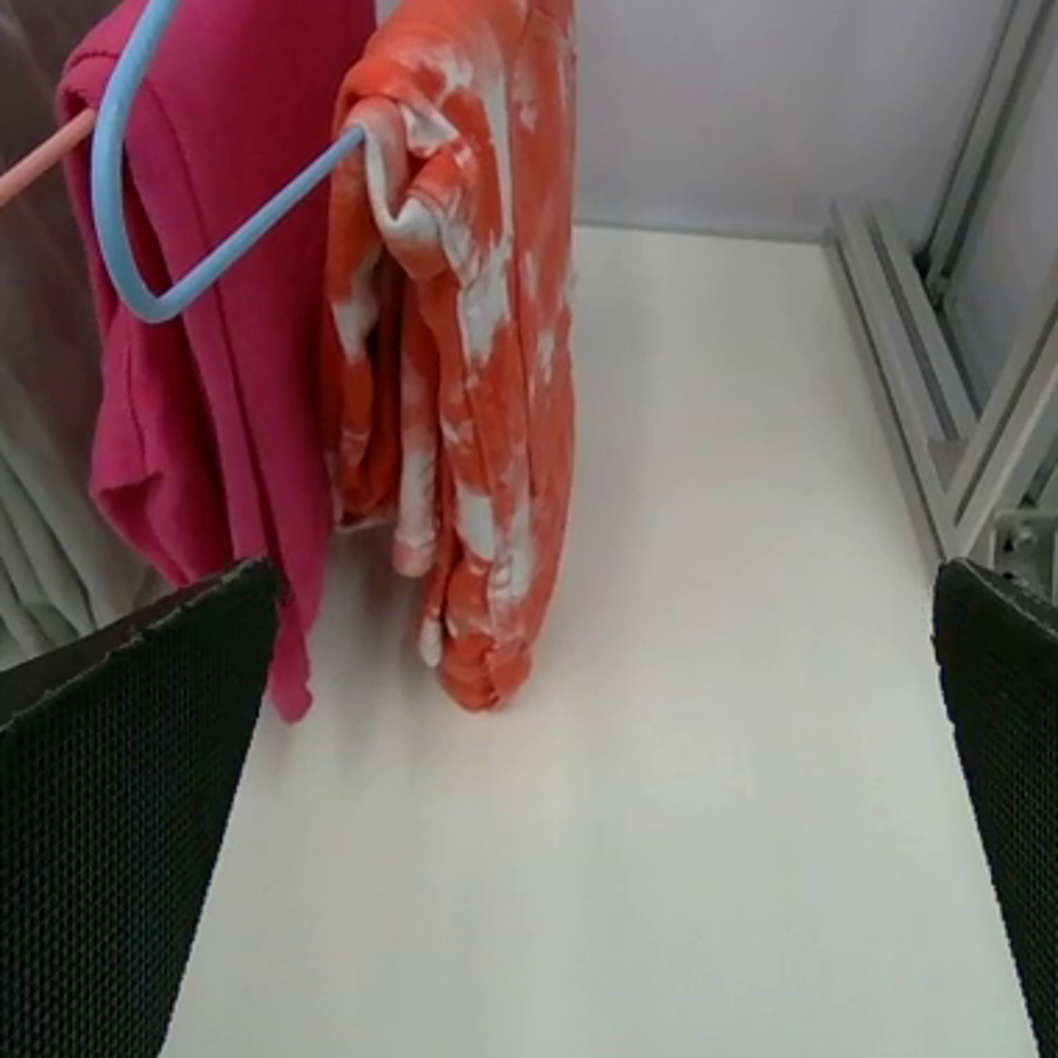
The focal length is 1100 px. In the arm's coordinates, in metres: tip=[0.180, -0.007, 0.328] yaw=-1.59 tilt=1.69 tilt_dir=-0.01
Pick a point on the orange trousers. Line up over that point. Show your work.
Orange trousers: pixel (471, 310)
Going straight down, the gripper lands: below the picture
Gap right in the picture ≈ -0.031 m
Gap up in the picture ≈ 0.163 m
Picture right, in the arm's axes = (cos(yaw), sin(yaw)) = (cos(-1.59), sin(-1.59)) = (-0.019, -1.000)
Picture up, in the arm's axes = (-sin(yaw), cos(yaw)) = (1.000, -0.019)
Move = gap right × picture right + gap up × picture up = -0.031 × (-0.019, -1.000) + 0.163 × (1.000, -0.019) = (0.164, 0.028) m
Goal = tip + move = (0.180, -0.007) + (0.164, 0.028) = (0.344, 0.021) m
Length of the move = √(0.164² + 0.028²) = 0.166 m
Lined up before the move (within 0.02 m)? 0.166 ≥ 0.02, so no
